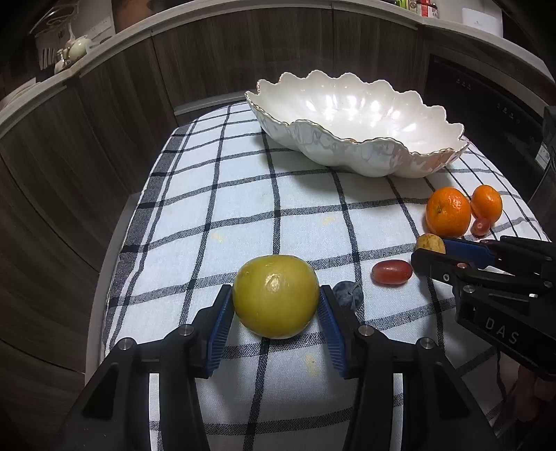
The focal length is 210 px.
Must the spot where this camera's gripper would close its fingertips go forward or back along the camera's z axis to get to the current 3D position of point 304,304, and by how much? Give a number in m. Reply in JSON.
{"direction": "back", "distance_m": 0.034}

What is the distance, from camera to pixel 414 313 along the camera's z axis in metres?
0.12

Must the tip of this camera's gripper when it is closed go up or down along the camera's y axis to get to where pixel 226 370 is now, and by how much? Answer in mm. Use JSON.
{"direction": "down", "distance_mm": 45}

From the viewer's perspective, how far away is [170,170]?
0.757 ft

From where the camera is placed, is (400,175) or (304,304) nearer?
(304,304)

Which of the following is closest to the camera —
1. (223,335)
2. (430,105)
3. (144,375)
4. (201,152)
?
(144,375)

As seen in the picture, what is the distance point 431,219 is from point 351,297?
0.10 meters

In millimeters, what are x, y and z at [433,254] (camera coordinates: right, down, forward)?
(103, 12, 111)

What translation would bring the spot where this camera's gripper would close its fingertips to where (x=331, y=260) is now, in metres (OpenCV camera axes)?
(0.041, -0.018, 0.018)

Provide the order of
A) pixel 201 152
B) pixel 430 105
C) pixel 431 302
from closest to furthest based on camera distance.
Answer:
pixel 431 302 → pixel 201 152 → pixel 430 105

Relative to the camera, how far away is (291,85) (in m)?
0.27

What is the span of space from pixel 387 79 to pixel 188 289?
2.947 feet

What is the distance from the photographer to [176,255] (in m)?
0.16

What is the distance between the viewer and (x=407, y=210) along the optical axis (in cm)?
17.1

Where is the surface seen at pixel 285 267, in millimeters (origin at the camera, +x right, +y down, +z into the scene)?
(5, 15, 100)

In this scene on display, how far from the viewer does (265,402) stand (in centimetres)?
9.4

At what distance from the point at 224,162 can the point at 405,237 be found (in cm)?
20.3

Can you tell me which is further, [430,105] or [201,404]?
[430,105]

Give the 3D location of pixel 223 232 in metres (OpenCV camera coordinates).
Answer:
(-0.042, -0.003, 0.170)

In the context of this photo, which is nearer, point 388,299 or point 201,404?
point 201,404

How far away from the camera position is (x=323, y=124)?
0.28 metres

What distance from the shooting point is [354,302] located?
11.7cm

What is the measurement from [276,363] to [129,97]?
2.858ft

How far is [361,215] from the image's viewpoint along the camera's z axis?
0.564 feet

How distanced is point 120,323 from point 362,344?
160 mm

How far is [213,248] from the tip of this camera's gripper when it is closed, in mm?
62

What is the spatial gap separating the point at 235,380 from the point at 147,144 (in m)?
0.88
